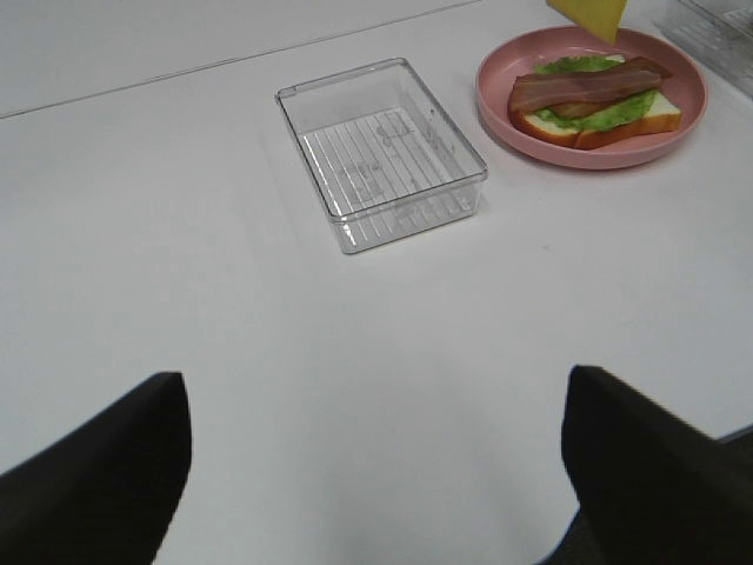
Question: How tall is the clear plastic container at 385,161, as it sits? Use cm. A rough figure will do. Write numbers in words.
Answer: five centimetres

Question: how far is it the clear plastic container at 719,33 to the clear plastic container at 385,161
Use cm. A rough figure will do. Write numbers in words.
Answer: thirty-six centimetres

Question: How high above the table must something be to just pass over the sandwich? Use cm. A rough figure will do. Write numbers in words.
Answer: four centimetres

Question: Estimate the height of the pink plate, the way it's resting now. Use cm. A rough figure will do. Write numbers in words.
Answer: three centimetres

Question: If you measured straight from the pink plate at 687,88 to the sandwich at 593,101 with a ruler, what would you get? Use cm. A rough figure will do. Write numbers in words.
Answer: ten centimetres

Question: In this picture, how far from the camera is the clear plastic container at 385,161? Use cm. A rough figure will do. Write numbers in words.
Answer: fifty-five centimetres

